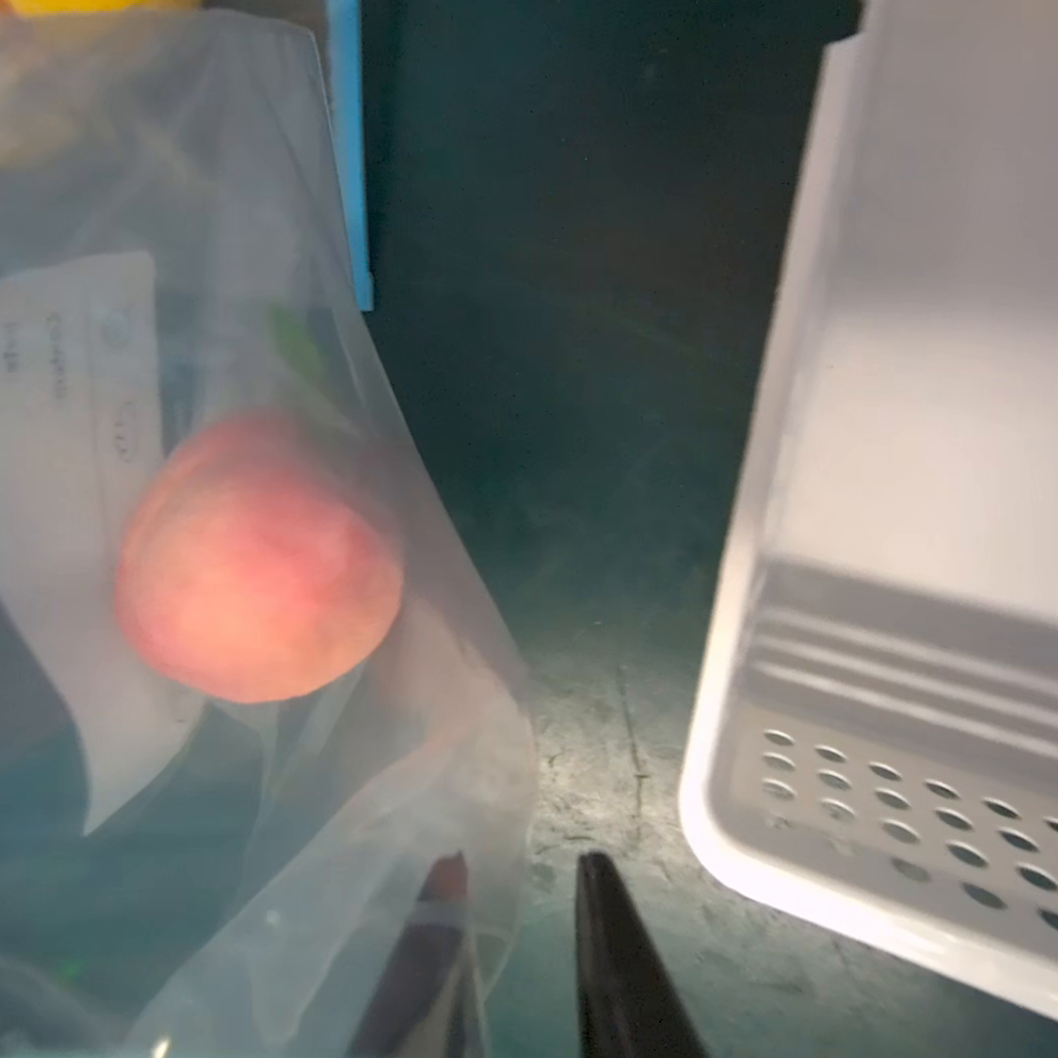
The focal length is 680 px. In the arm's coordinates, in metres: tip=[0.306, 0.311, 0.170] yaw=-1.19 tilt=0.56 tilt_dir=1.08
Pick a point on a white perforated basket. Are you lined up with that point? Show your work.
White perforated basket: pixel (902, 841)
Where the gripper would land: (679, 660)
Error right in the picture ≈ 0.062 m
Error up in the picture ≈ -0.023 m
Picture right, in the arm's axes = (cos(yaw), sin(yaw)) = (cos(-1.19), sin(-1.19)) = (0.372, -0.928)
Picture up, in the arm's axes = (-sin(yaw), cos(yaw)) = (0.928, 0.372)
Move = error right × picture right + error up × picture up = 0.062 × (0.372, -0.928) + (-0.023) × (0.928, 0.372) = (0.002, -0.066) m
Goal = tip + move = (0.306, 0.311) + (0.002, -0.066) = (0.308, 0.245) m
Distance to move = √(0.002² + (-0.066)²) = 0.066 m
Lined up (within 0.02 m)? 0.066 ≥ 0.02, so no
